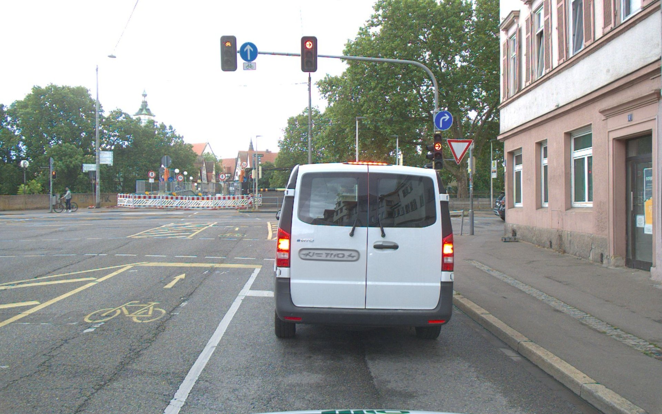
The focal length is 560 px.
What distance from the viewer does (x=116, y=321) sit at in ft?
22.4

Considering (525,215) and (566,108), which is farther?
(525,215)

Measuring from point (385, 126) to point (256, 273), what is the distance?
32.6 m

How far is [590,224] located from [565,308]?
18.0 ft

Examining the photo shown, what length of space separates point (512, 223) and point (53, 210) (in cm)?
3628

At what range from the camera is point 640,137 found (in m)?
11.1

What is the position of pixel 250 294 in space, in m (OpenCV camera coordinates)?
(-1.35, 1.35, 8.75)

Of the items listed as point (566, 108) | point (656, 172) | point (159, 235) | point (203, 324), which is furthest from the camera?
point (159, 235)

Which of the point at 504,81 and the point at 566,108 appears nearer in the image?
the point at 566,108

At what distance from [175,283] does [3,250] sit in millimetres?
8069

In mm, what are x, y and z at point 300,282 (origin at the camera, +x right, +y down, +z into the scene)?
(-345, 730, 5410)

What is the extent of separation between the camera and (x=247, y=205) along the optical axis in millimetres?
47028

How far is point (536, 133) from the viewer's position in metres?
16.2

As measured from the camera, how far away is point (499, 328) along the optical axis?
6.41 metres

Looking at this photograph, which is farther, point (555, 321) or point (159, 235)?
point (159, 235)

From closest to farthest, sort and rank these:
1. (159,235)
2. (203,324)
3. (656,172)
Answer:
(203,324)
(656,172)
(159,235)

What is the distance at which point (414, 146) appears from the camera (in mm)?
48860

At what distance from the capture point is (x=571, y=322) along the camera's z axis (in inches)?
271

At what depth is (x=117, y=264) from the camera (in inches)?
462

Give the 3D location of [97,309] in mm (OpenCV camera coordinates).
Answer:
(-3217, 1358, 7489)

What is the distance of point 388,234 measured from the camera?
5.46 meters

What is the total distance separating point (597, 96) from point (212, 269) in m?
8.90

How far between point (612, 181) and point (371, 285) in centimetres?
827
